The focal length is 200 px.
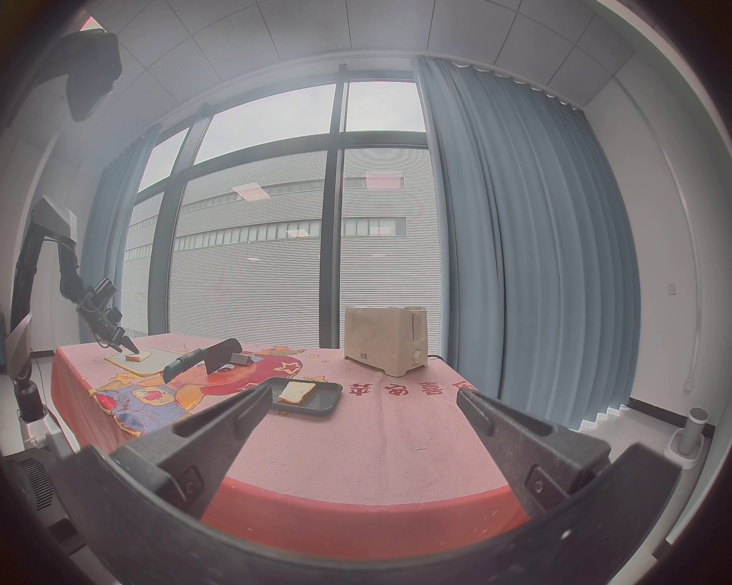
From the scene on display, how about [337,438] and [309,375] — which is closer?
[337,438]

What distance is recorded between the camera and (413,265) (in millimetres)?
1039

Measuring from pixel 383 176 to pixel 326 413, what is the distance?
1.202 m

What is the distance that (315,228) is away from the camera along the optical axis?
3.645 feet

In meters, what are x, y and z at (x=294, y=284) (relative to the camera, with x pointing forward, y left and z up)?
(1.110, 0.399, 0.049)

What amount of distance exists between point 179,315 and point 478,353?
196.3cm

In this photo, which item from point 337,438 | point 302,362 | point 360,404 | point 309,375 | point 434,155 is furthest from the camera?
point 434,155

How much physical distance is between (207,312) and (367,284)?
1126 millimetres

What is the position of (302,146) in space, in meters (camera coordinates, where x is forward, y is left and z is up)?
(1.109, 0.405, 0.977)

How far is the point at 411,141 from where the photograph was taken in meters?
1.063

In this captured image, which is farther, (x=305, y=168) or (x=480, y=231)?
(x=305, y=168)

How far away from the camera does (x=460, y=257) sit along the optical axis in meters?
0.828

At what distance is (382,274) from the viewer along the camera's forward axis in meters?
1.052

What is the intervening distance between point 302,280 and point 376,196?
0.641 meters

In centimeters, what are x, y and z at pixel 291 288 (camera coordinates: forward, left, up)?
(111.1, 41.5, 2.5)

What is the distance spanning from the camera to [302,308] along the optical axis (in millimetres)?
1100

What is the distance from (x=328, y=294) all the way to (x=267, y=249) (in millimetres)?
517

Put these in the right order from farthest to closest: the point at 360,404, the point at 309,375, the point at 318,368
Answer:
the point at 318,368, the point at 309,375, the point at 360,404

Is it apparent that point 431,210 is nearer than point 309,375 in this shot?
No

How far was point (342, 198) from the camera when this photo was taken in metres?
1.087

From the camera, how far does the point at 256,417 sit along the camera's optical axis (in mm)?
81

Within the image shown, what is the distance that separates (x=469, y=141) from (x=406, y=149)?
421mm

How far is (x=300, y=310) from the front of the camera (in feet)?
3.613
